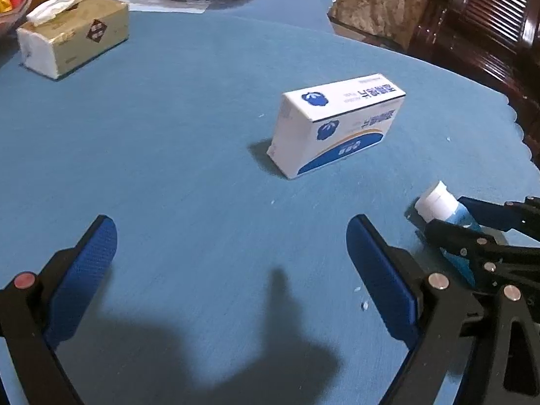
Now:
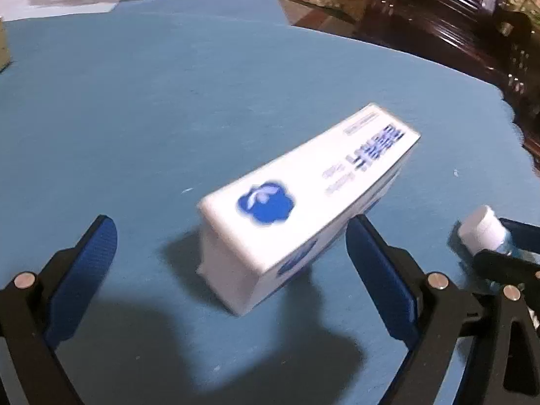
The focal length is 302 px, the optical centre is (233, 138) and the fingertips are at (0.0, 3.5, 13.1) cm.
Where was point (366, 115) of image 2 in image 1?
[373, 77]
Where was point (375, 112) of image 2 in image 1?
[380, 77]
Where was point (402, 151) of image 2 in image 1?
[391, 96]
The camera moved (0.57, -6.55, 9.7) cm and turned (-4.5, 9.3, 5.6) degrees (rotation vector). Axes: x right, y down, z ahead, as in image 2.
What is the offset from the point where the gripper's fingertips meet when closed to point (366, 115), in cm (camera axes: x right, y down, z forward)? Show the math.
Same point in image 1: (373, 77)
Lens distortion: too large to triangulate
Estimated depth: about 13.2 cm
Right of the camera: about 6.3 cm
Down from the camera: about -1.1 cm
Offset = (right, down, depth) - fingertips = (6.3, -1.1, 13.2) - (0.0, 3.5, 13.1) = (6.3, -4.6, 0.1) cm
Between the fingers? no
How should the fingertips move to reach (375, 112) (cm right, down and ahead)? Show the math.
Same point in image 1: (380, 77)
Lens distortion: too large to triangulate
Estimated depth: about 13.4 cm
Right of the camera: about 6.9 cm
Down from the camera: about -1.3 cm
Offset = (right, down, depth) - fingertips = (6.9, -1.3, 13.4) - (0.0, 3.5, 13.1) = (6.9, -4.8, 0.3) cm
Between the fingers? no
